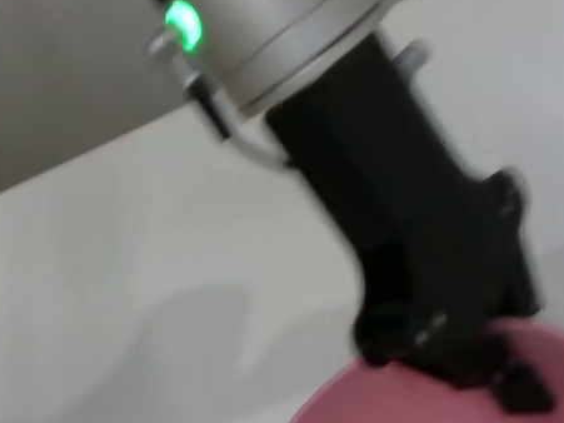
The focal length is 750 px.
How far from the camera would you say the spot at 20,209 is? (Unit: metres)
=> 0.703 metres
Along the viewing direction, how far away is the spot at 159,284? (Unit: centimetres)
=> 56.1 centimetres
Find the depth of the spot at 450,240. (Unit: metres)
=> 0.271 metres
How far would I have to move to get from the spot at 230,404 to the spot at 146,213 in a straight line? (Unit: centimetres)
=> 22.5 centimetres
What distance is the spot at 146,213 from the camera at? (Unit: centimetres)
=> 63.2 centimetres
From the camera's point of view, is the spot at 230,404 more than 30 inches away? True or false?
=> False
